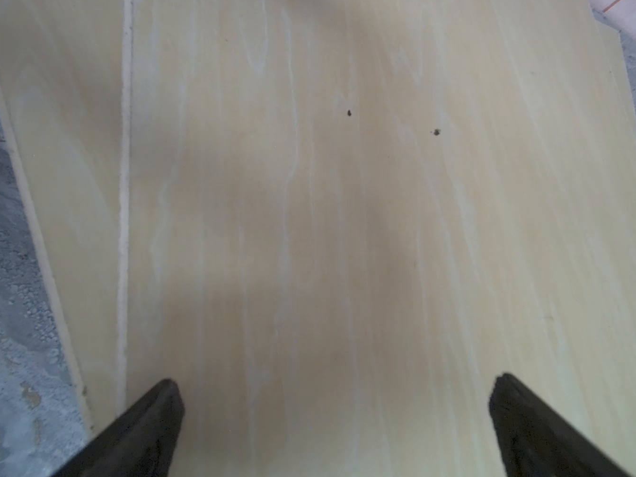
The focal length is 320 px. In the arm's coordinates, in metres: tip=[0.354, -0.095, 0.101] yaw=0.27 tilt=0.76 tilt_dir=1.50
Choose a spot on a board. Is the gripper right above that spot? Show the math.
Board: pixel (397, 229)
Spot straight below the gripper: (316, 370)
Error right in the image ≈ 0.036 m
Error up in the image ≈ 0.052 m
Image right, in the arm's axes = (cos(yaw), sin(yaw)) = (cos(0.27), sin(0.27)) = (0.964, 0.267)
Image up, in the arm's axes = (-sin(yaw), cos(yaw)) = (-0.267, 0.964)
Move = error right · image right + error up · image up = 0.036 · (0.964, 0.267) + 0.052 · (-0.267, 0.964) = (0.021, 0.060) m
New position = tip + move = (0.354, -0.095) + (0.021, 0.060) = (0.375, -0.035) m
Distance to move = √(0.021² + 0.060²) = 0.064 m
Lined up (within 0.02 m)? 0.064 ≥ 0.02, so no
